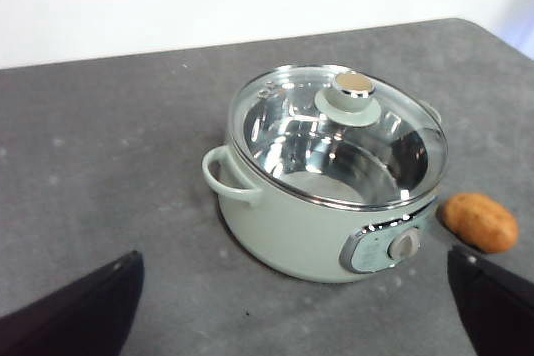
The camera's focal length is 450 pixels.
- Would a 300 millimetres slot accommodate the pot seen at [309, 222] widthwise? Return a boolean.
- true
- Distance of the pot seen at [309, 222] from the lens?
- around 416 millimetres
